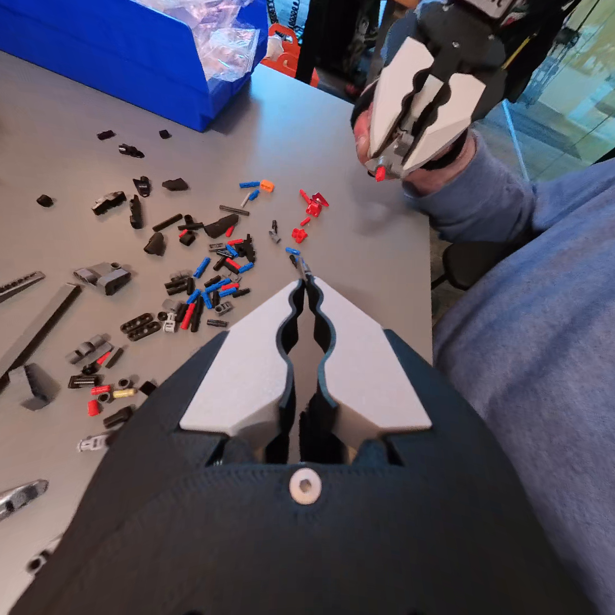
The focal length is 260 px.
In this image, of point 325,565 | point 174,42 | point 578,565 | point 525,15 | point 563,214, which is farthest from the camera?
point 525,15

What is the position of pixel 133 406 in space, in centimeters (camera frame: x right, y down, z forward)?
(-12.5, 7.1, 18.5)

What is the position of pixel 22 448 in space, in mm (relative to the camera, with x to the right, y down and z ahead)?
(-177, 88, 160)

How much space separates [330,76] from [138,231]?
255.6 centimetres

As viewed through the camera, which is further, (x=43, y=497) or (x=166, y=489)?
(x=43, y=497)

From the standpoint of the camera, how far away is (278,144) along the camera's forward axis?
354 mm

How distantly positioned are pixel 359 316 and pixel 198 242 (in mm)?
212

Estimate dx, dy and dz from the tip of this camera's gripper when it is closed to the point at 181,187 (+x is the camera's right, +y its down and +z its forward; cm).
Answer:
(-13.3, -11.1, 12.1)

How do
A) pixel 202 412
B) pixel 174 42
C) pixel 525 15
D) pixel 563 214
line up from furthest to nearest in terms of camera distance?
pixel 525 15 > pixel 563 214 > pixel 174 42 > pixel 202 412

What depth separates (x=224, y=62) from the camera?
0.286m

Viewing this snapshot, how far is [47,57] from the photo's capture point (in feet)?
0.944

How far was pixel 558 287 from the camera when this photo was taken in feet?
0.720

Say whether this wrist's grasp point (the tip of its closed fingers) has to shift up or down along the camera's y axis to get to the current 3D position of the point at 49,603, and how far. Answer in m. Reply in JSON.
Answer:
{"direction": "down", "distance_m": 0.061}

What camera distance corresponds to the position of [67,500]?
0.512 ft

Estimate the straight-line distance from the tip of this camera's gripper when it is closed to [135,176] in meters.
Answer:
0.248

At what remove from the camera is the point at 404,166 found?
0.158 m

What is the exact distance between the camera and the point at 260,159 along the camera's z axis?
1.087 feet

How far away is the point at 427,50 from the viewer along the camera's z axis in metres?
0.186

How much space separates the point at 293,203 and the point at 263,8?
0.932 feet

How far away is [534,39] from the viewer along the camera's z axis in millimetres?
1335

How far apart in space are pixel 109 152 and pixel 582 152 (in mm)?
4406

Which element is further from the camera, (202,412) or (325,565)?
(202,412)

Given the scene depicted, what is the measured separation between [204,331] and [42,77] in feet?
1.186

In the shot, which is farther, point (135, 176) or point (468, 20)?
point (135, 176)

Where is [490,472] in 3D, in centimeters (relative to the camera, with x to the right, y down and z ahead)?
(3.9, 3.5, 5.5)

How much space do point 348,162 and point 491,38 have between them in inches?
7.77

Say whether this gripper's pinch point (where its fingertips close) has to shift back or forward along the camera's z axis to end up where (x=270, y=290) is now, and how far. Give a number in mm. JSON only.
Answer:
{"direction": "forward", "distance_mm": 103}
